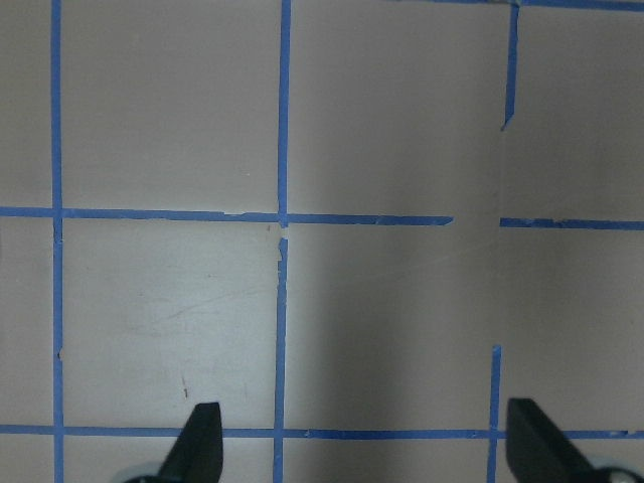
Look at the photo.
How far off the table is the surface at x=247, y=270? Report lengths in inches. Approx. 0.0 inches
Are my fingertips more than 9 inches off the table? Yes
